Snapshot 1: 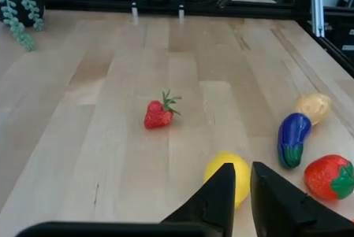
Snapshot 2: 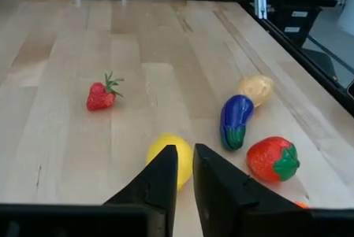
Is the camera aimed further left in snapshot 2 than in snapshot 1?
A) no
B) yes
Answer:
A)
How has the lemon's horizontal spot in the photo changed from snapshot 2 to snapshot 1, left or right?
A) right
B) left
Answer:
A)
